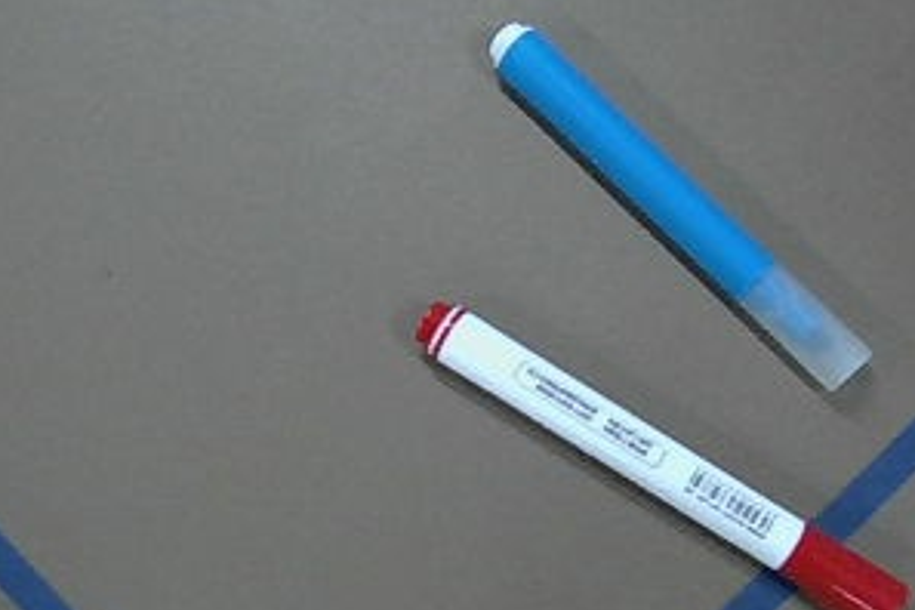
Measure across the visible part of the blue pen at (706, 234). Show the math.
Physical span ≈ 13.2 cm
Edge pixels: (497, 34), (851, 373)
Apparent span = √((851 − 497)² + (373 − 34)²) = 490 px
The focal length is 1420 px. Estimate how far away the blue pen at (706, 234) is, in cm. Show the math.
Depth = focal length × physical span / apparent span = 1420 × 13.2 / 490 = 38.3 cm
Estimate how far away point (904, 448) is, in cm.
37.8
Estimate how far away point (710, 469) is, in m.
0.367
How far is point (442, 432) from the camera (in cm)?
38.3
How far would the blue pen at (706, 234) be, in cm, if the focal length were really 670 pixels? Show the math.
Depth = focal length × physical span / apparent span = 670 × 13.2 / 490 = 18.0 cm
